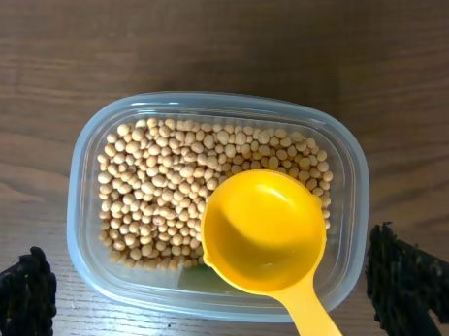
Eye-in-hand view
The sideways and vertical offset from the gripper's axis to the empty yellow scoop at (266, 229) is 3.7 centimeters right and 3.7 centimeters down.
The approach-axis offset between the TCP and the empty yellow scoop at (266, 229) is 7.2 centimeters.
